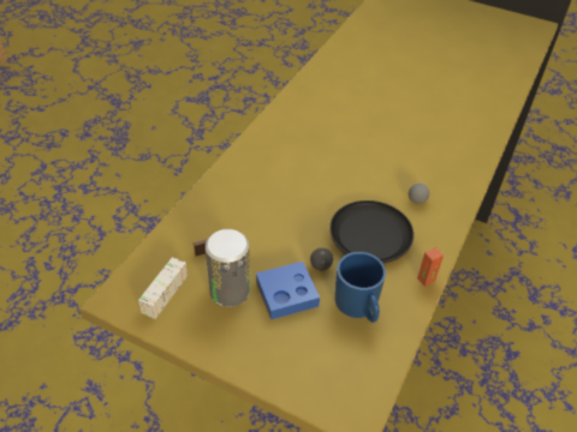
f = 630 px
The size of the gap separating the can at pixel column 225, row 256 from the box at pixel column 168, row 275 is 4.7 centimeters.
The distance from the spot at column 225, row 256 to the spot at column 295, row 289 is 14.6 centimeters.
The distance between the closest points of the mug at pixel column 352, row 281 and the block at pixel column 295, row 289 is 2.6 centimeters.
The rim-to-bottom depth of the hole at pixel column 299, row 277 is 0.5 centimeters.
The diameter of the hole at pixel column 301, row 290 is 2.0 centimeters.
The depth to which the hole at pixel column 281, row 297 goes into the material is 0.8 centimeters.
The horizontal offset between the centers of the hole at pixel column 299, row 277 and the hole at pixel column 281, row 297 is 4.9 centimeters.
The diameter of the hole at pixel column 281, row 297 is 2.7 centimeters.
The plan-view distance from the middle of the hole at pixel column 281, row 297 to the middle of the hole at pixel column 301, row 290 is 3.5 centimeters.
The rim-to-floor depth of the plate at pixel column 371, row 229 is 1.4 centimeters.
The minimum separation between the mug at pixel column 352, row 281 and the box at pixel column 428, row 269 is 8.0 centimeters.
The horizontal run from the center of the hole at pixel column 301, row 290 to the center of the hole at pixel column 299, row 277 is 2.7 centimeters.
